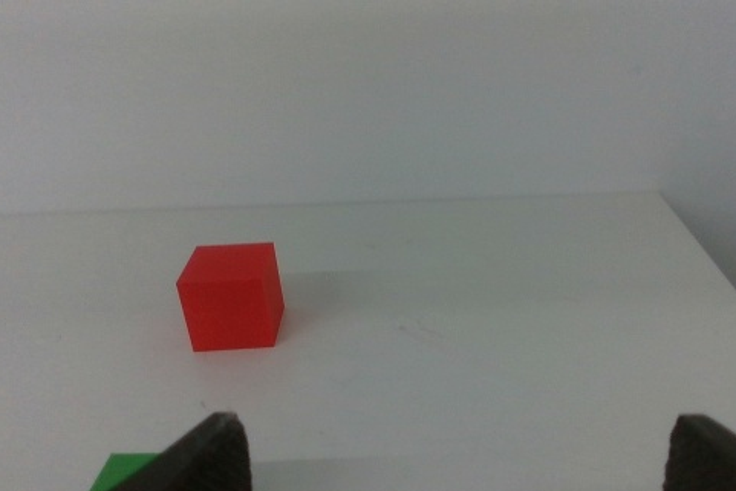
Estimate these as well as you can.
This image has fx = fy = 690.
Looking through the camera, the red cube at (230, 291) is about 427 mm away.
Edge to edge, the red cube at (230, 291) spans 62 mm.
